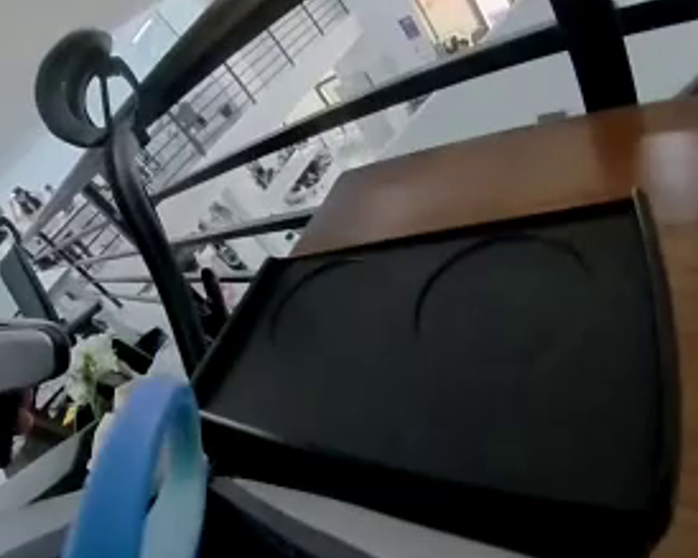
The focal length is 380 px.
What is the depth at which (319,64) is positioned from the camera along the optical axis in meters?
6.308

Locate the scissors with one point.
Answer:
(131, 549)

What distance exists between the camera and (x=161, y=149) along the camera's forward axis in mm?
5325

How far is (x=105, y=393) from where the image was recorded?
856 millimetres

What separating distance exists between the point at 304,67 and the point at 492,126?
17.300 feet

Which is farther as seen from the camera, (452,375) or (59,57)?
(59,57)

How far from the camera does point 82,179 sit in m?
1.060

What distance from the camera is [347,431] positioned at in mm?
185

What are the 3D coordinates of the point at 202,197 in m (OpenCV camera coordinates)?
(-1.962, -1.165, 5.042)

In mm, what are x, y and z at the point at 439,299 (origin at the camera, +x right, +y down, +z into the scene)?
(48, 10, 214)

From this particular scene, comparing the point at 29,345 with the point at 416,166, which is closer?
the point at 29,345

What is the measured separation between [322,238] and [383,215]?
7.5cm

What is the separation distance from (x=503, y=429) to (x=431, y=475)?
0.033m

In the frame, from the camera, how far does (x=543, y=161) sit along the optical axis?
0.348m

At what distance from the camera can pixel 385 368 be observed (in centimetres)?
20.1

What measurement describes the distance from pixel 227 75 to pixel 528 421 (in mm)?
6552

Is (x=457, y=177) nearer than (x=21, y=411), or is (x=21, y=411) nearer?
(x=21, y=411)

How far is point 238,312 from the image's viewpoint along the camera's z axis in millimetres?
268
